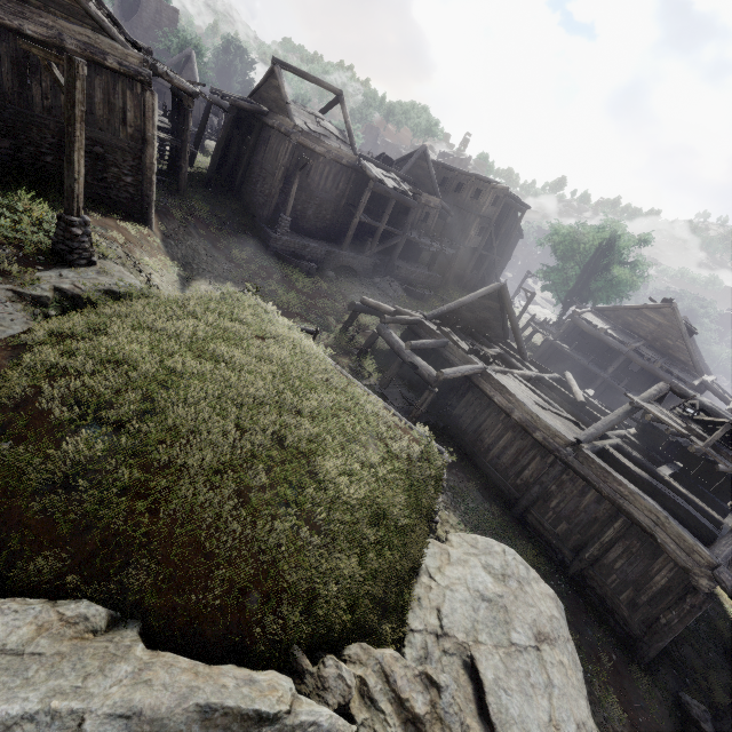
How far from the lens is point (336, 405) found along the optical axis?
28.5ft

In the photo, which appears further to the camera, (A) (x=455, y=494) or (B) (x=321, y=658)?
(A) (x=455, y=494)

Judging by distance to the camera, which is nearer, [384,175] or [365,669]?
[365,669]

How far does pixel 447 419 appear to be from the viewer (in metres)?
16.8

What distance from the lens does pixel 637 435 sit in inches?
728

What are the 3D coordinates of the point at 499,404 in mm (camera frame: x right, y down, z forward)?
(5475, 1574, 15039)

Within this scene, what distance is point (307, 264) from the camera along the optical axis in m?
22.9

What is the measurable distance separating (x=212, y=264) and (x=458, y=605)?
1797 centimetres

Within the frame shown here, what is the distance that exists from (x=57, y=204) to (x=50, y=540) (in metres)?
13.2

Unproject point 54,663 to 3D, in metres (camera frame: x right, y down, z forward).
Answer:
(-3.39, 3.24, 3.98)

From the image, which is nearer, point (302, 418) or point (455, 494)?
point (302, 418)

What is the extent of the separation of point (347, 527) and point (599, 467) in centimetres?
989

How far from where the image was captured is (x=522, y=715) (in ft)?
23.1

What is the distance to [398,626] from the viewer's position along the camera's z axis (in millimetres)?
7875

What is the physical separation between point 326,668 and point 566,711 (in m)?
5.96

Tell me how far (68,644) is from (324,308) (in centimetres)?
1844

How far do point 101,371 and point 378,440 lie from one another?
5801 millimetres

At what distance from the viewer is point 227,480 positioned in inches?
237

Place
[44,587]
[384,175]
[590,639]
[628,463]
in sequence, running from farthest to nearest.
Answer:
[384,175], [628,463], [590,639], [44,587]

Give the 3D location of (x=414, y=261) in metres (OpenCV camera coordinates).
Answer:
(4.48, -9.65, 33.75)

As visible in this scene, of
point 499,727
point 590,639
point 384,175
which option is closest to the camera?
point 499,727

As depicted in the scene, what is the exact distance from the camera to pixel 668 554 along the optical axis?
1070 centimetres

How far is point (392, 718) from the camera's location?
5.30 meters
